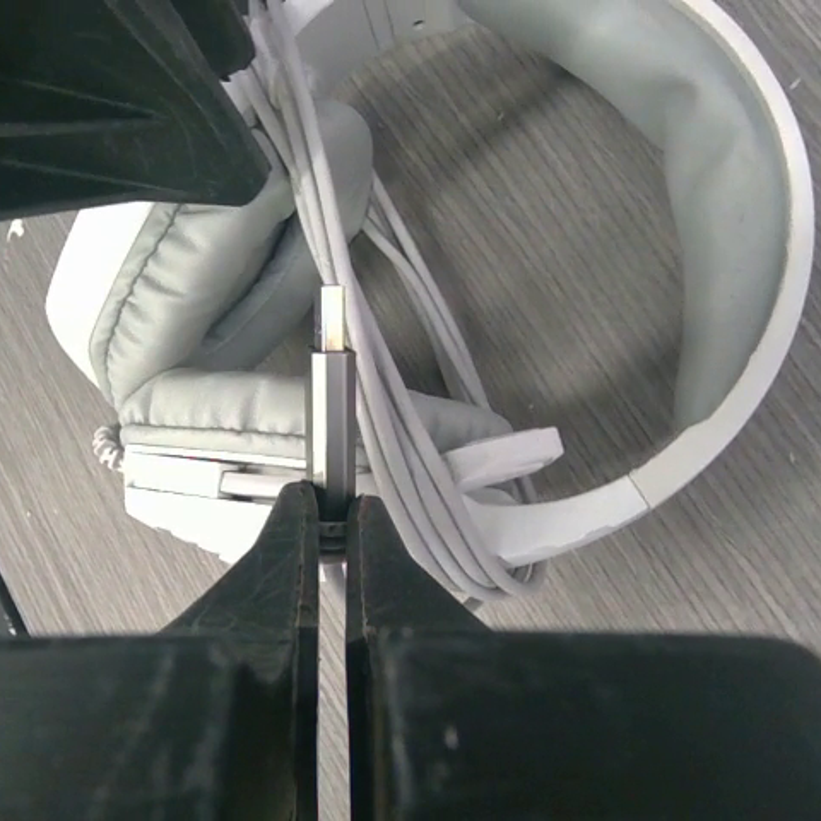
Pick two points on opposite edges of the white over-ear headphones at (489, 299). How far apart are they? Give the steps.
Physical size ≈ 19.3 cm
Edges: (48, 299), (804, 299)
Size in pixels = 804 − 48 = 756 px
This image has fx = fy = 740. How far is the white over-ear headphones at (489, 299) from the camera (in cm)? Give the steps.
Depth = focal length × physical size ÷ size in pixels = 740 × 19.3 ÷ 756 = 18.9 cm
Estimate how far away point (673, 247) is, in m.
0.23
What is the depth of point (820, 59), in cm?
21.0
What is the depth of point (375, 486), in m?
0.17
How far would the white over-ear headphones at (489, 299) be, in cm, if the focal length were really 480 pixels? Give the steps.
Depth = focal length × physical size ÷ size in pixels = 480 × 19.3 ÷ 756 = 12.3 cm
